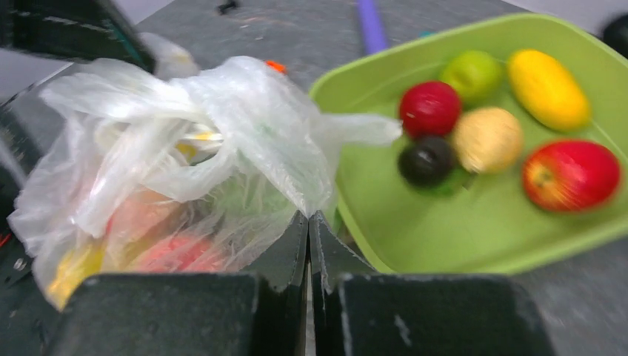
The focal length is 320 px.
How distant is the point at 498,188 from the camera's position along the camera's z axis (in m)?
0.373

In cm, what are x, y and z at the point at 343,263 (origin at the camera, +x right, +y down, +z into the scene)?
(0.8, 2.2, 8.3)

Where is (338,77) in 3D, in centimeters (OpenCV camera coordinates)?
(3.1, -12.3, 38.7)

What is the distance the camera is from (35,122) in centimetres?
51.0

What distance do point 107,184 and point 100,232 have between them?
30mm

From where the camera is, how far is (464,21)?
1.720 ft

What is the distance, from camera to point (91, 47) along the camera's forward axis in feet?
0.675

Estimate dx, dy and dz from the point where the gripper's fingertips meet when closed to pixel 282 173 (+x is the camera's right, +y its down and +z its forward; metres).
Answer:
(-0.014, -0.020, 0.009)

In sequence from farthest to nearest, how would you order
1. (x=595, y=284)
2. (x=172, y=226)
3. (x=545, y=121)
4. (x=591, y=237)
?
(x=545, y=121)
(x=595, y=284)
(x=591, y=237)
(x=172, y=226)

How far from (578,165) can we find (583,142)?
2.9 cm

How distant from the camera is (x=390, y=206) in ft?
1.241

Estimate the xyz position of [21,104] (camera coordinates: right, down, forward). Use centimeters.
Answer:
(-49.0, -12.5, 53.3)

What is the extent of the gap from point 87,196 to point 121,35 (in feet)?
0.353

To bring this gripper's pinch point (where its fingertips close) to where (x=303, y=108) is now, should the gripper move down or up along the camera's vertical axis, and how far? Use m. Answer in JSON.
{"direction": "up", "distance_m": 0.058}

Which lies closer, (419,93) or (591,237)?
(591,237)

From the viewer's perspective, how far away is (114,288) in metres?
0.033

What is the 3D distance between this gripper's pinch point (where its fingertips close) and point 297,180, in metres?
0.021

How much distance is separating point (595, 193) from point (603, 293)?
10.2 cm

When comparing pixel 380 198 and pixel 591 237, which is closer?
pixel 591 237

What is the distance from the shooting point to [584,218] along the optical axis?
341mm

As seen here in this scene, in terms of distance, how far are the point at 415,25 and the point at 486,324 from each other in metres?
0.590

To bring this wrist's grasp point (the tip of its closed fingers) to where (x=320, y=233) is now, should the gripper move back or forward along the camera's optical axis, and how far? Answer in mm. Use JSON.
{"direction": "back", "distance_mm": 41}

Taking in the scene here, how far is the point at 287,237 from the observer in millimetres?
105

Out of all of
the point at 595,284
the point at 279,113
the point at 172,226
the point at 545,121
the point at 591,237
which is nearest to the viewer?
the point at 279,113

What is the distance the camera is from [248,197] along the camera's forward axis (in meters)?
0.195

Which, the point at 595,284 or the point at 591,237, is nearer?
the point at 591,237

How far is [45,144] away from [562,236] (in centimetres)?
69.6
